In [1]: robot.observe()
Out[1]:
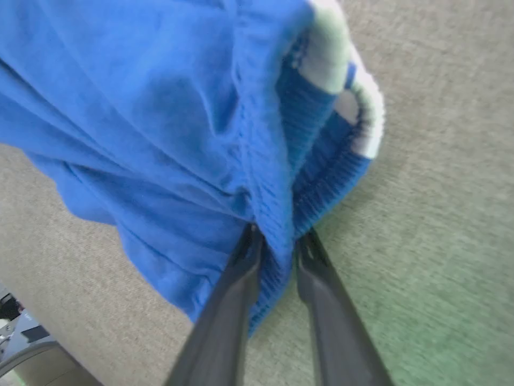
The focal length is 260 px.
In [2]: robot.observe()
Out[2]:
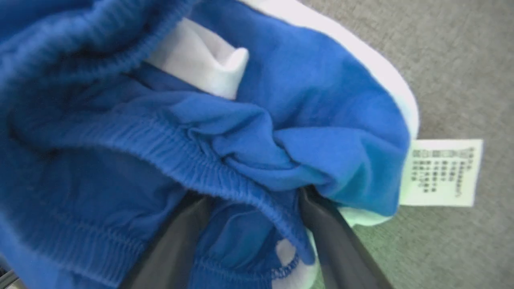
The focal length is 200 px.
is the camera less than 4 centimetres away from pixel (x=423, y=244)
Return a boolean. false
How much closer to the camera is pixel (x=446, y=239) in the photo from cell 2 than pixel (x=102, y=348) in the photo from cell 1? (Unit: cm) 6.1
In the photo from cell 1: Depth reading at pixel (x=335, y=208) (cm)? 9.7
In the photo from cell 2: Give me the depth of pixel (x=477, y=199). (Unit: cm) 8.0
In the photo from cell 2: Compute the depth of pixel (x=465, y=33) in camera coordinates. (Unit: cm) 7.8
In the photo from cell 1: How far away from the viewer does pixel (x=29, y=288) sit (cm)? 16.6
